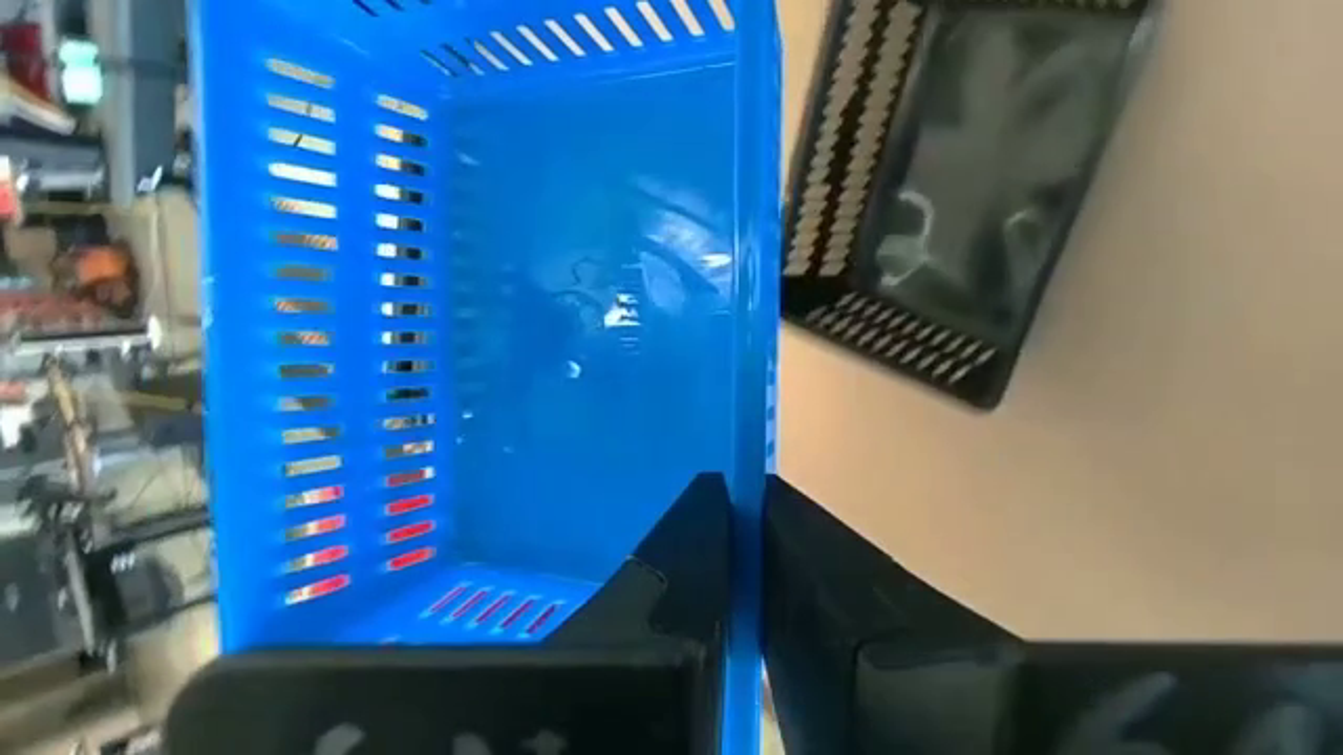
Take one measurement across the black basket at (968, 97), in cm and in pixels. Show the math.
True span ~ 11.3 cm
Opposite edges: (811, 96), (1078, 208)
Span in pixels = sqrt((1078 - 811)**2 + (208 - 96)**2) = 290 px
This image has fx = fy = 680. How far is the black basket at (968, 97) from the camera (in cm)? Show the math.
Depth = focal length * true span / span in pixels = 680 * 11.3 / 290 = 26.5 cm
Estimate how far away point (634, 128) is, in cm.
15.7
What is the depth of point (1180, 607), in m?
0.262
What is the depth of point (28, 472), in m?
2.983
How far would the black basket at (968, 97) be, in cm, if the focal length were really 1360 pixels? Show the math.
Depth = focal length * true span / span in pixels = 1360 * 11.3 / 290 = 53.0 cm
